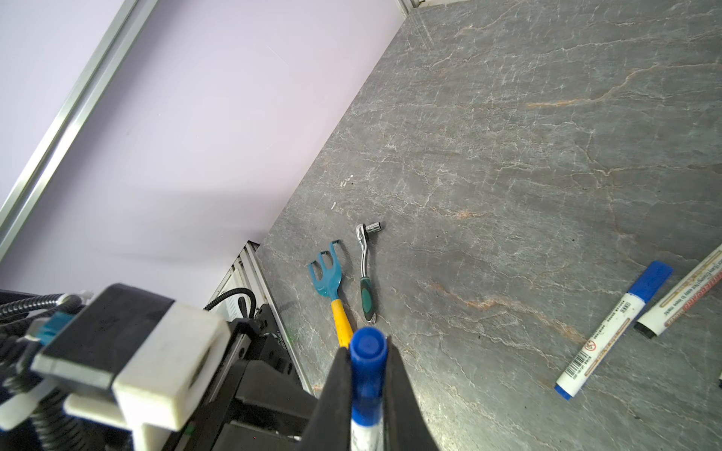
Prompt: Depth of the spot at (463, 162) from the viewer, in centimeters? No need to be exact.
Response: 38 centimeters.

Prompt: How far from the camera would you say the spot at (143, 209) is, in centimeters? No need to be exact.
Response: 53 centimeters.

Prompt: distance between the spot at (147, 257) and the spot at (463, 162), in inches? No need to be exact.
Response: 27 inches.

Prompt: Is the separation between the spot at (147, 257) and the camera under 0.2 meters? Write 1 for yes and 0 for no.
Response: 0

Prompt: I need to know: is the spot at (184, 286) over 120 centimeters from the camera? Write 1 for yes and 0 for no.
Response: 0

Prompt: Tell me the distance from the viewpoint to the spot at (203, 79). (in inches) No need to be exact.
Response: 19 inches.

